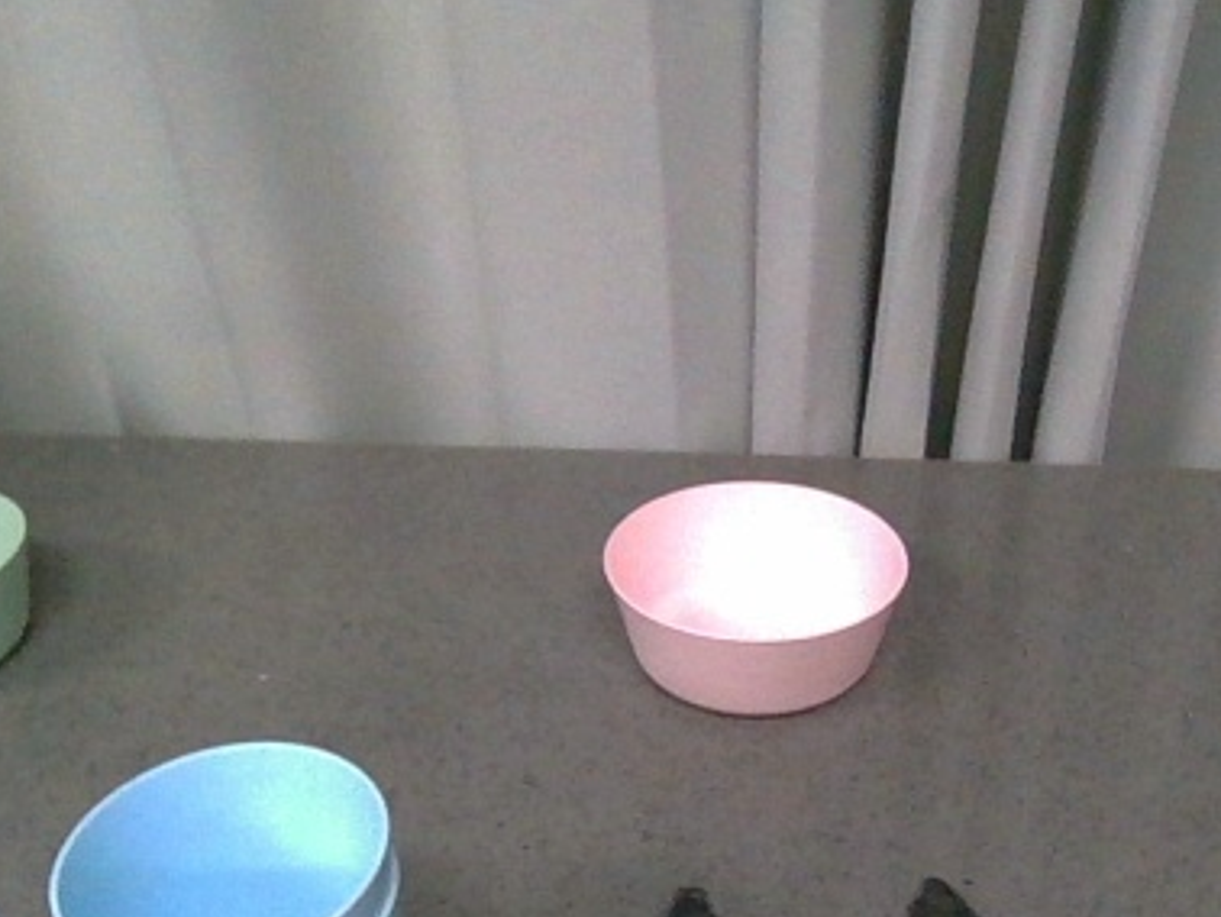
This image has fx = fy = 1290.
20 centimetres wide hole, the bowl near (757, 589) pass or not yes
Quick one: depth of the bowl near (757, 589)? [cm] Don't use digits. fifty-six centimetres
